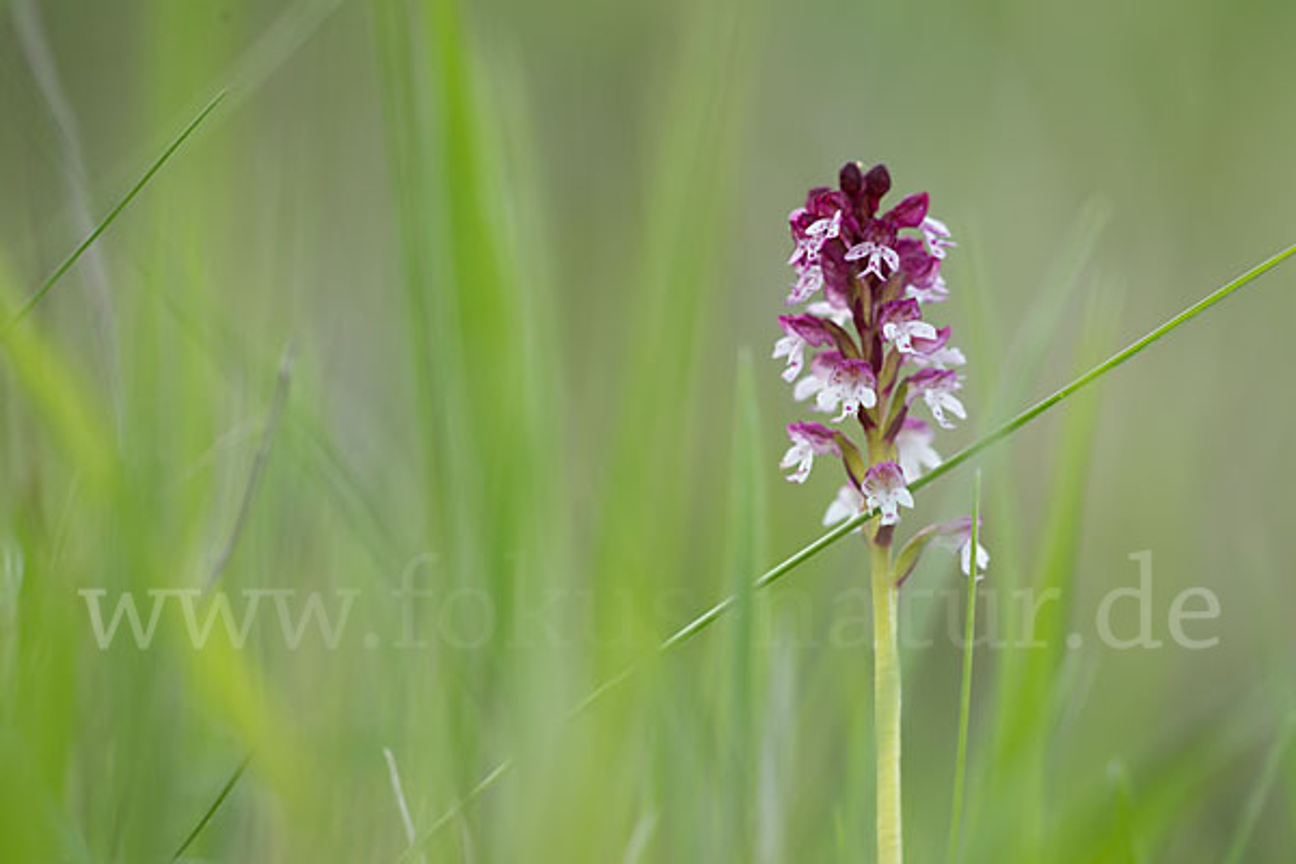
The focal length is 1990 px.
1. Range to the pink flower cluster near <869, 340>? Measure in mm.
Approx. 256 millimeters
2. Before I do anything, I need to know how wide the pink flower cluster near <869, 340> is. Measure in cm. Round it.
Approx. 2 centimeters
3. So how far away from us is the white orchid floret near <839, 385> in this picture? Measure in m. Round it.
Approx. 0.25 meters
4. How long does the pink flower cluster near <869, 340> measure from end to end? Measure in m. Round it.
Approx. 0.05 meters
